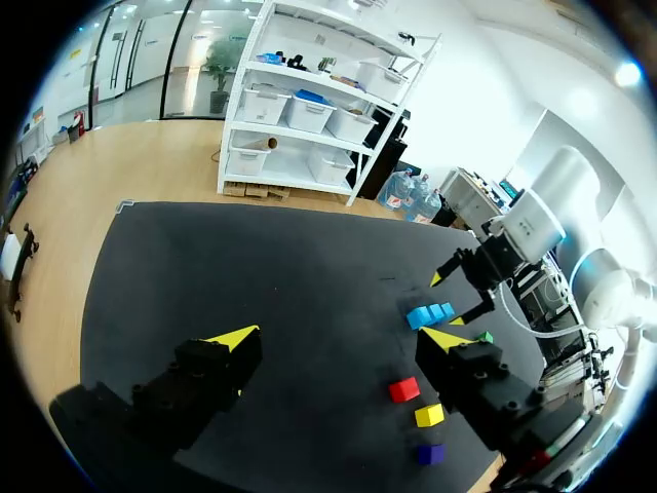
Quick one: depth of the spot at pixel 426,142 in centimetres? Leave out the unit. Answer: 214.3
The spot at pixel 219,256 is how far from the camera in centimetres? Leave out the unit. Answer: 30.1
Which of the spot at pixel 274,130 and the spot at pixel 291,276 is the camera farther from? Answer: spot at pixel 274,130
In the actual world, the spot at pixel 291,276 is how far from the spot at pixel 426,142 in centimetres? Leave out the unit. Answer: 249.0
What's the depth to the spot at pixel 375,190 in centimetres? Leave out the unit. Answer: 204.9
